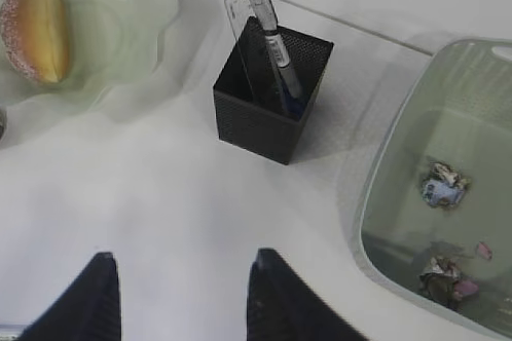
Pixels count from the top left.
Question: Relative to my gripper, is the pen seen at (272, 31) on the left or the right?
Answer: right

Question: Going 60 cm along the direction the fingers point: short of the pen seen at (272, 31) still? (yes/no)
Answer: no

